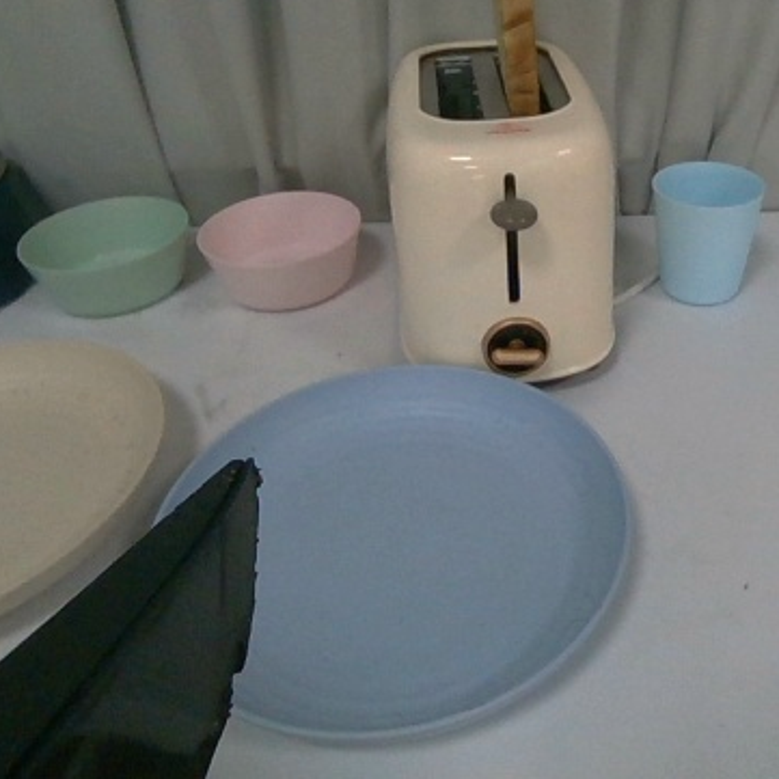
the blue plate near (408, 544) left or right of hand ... Left.
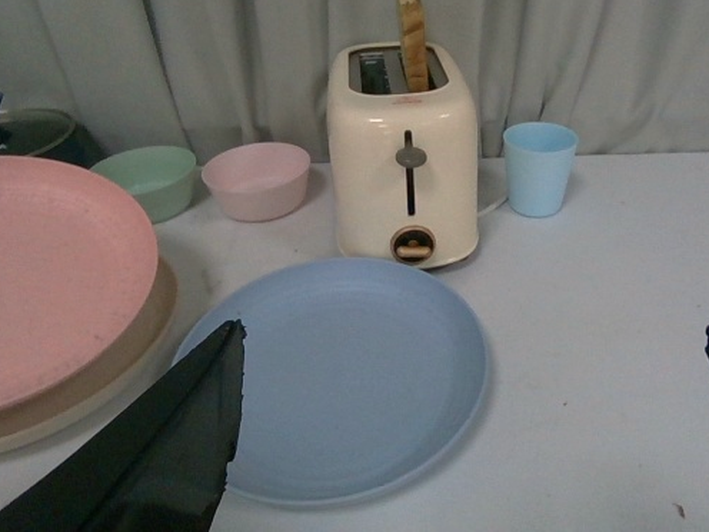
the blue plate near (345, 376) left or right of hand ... Left.
